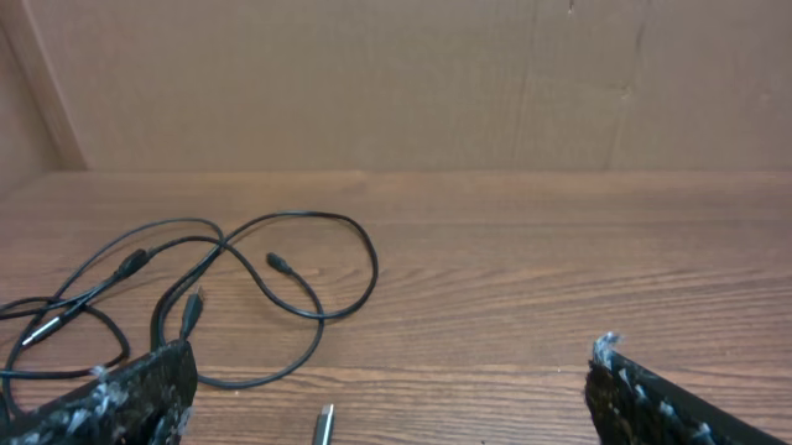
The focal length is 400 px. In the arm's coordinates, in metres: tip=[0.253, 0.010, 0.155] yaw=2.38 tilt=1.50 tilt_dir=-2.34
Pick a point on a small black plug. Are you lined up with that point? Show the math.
Small black plug: at (276, 261)
Where the gripper would land if lowered straight down: below the image
Offset right in the image ≈ -0.121 m
Offset up in the image ≈ 0.265 m
Image right, in the arm's axes = (cos(yaw), sin(yaw)) = (cos(2.38), sin(2.38)) = (-0.724, 0.690)
Image up, in the arm's axes = (-sin(yaw), cos(yaw)) = (-0.690, -0.724)
Move = offset right · image right + offset up · image up = -0.121 · (-0.724, 0.690) + 0.265 · (-0.690, -0.724) = (-0.095, -0.275) m
Goal = tip + move = (0.253, 0.010) + (-0.095, -0.275) = (0.158, -0.265) m
Length of the move = √((-0.095)² + (-0.275)²) = 0.291 m
Lined up (within 0.02 m)? 0.291 ≥ 0.02, so no
